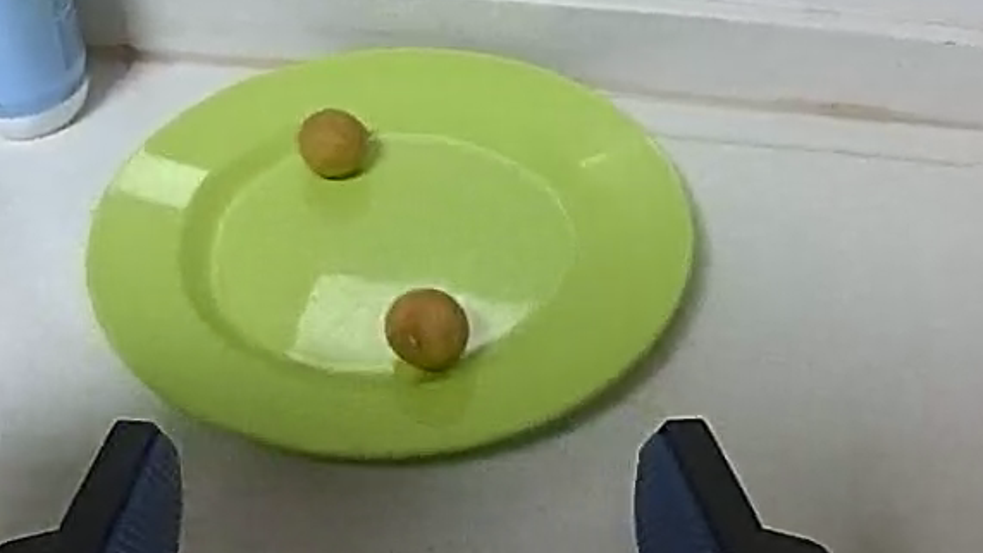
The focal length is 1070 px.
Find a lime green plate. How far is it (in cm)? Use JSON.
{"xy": [601, 352], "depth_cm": 32.8}
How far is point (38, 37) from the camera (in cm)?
43.8
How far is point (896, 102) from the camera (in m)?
0.441
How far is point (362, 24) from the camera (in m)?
0.482
